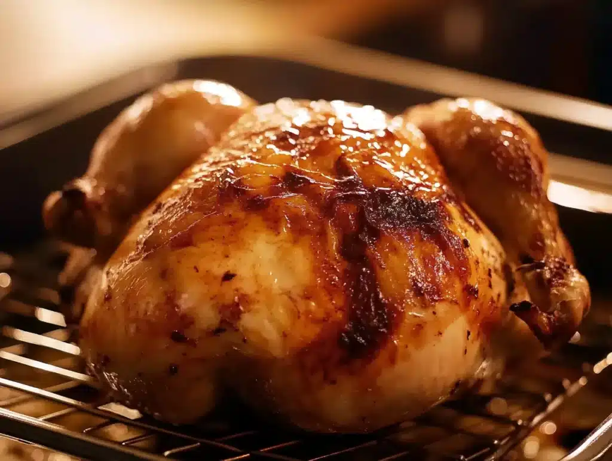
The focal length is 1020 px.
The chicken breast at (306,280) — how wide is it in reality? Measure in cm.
14.0 cm.
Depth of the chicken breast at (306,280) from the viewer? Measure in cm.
33.1 cm.
